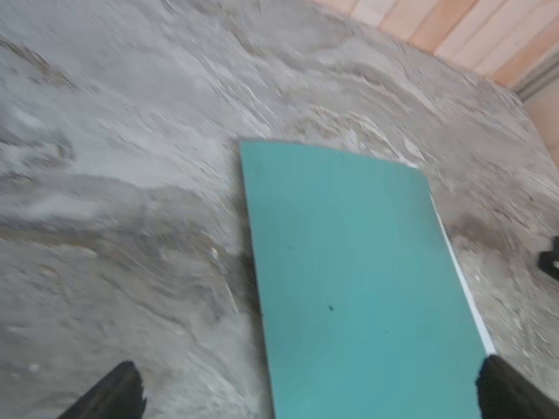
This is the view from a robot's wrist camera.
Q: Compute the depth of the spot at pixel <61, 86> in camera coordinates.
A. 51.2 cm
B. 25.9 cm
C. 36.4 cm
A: B
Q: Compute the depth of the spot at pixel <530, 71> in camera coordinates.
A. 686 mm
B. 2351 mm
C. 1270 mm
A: A
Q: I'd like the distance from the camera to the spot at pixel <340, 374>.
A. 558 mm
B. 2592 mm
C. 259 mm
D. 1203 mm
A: C
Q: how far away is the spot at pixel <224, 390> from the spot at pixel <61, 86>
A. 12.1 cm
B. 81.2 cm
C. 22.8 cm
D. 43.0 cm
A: C
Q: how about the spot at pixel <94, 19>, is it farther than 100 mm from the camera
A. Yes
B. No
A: A
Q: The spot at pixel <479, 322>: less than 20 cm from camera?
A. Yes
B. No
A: B
